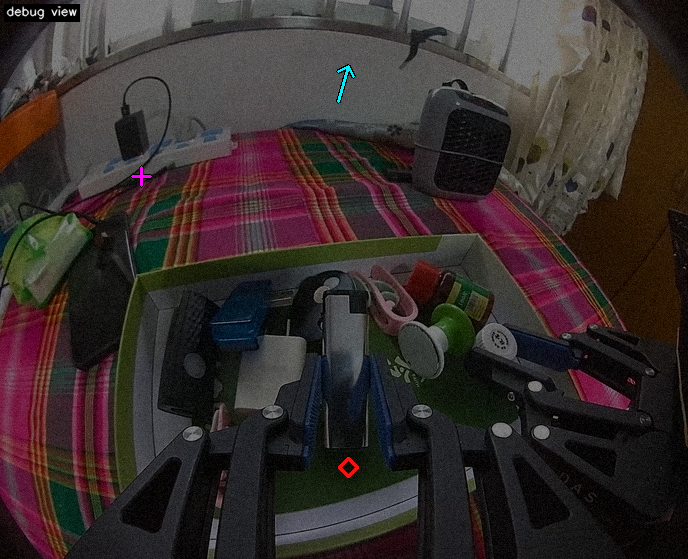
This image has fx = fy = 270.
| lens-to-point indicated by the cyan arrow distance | 0.332 m |
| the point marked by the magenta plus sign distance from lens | 0.252 m |
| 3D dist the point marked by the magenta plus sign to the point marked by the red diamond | 0.390 m |
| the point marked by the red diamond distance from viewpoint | 0.106 m |
